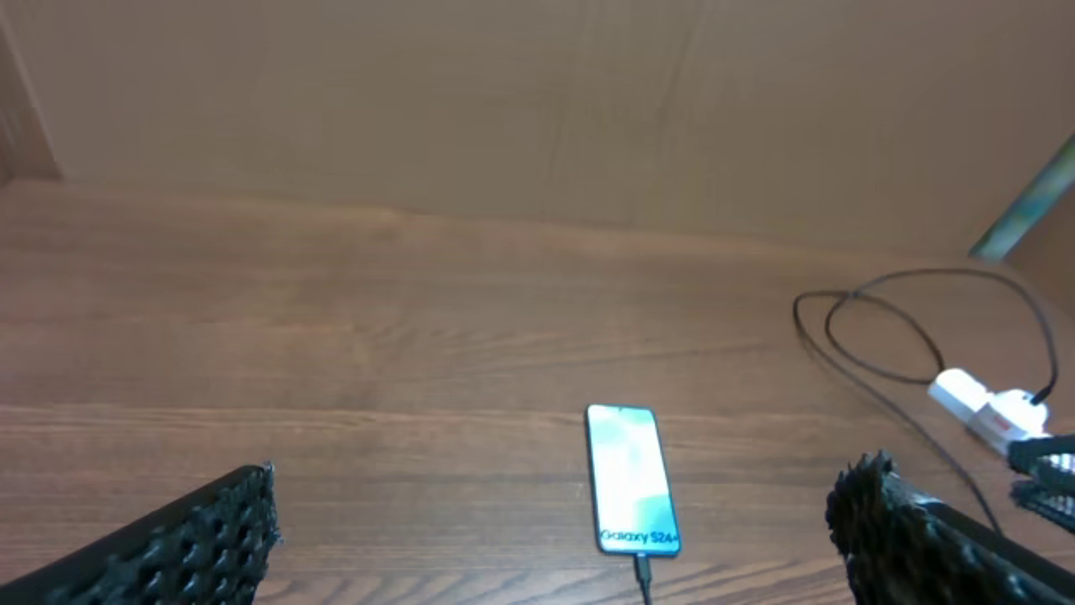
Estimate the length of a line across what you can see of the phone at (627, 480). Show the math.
Physical size ≈ 7.4 cm
Endpoints: (593, 484), (665, 477)
Size in pixels = sqrt((665 - 593)^2 + (484 - 477)^2) = 72 px
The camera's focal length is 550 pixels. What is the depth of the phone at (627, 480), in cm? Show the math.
Distance from the camera = focal length * physical size / size in pixels = 550 * 7.4 / 72 = 56.5 cm
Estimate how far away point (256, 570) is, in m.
0.090
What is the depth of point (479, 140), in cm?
77.2
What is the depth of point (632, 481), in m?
0.527
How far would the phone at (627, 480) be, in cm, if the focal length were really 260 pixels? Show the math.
Distance from the camera = focal length * physical size / size in pixels = 260 * 7.4 / 72 = 26.7 cm
